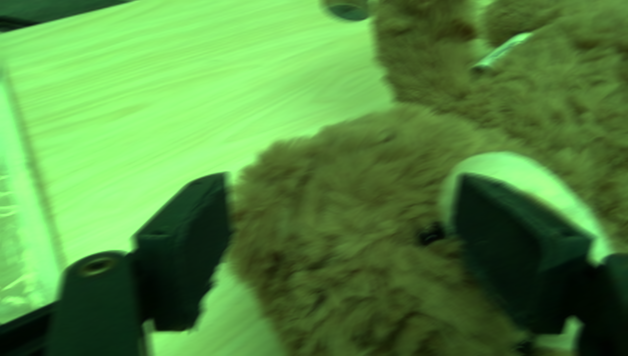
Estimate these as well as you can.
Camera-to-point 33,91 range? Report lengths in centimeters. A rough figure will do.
22 cm.
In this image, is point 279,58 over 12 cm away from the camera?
Yes.
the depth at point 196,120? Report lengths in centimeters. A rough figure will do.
22 cm.
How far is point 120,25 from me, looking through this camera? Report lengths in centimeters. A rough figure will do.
26 cm.
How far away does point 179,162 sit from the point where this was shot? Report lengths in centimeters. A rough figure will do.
21 cm.
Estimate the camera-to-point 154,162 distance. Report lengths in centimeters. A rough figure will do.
20 cm.
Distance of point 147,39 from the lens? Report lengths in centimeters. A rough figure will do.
26 cm.
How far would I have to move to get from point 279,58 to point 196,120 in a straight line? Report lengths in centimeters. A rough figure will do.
9 cm.
